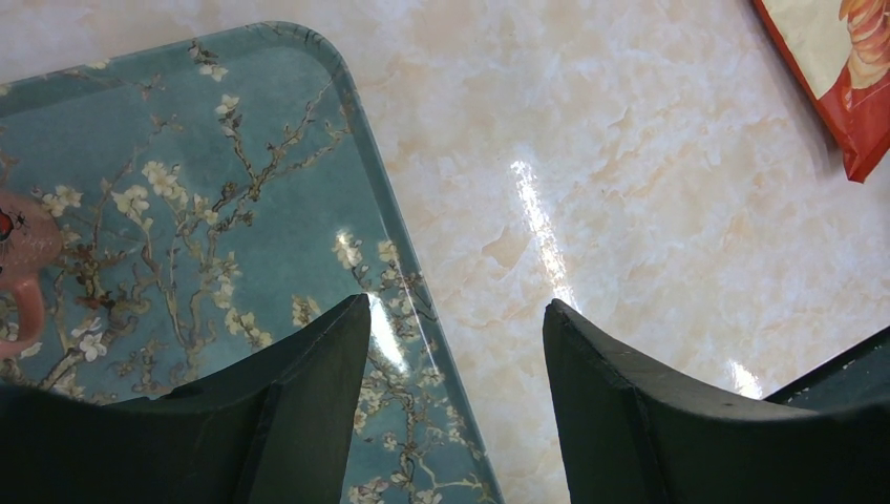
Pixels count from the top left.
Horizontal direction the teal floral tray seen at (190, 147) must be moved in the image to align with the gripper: right.
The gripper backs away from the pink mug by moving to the right.
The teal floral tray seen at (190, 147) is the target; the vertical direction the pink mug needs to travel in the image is up.
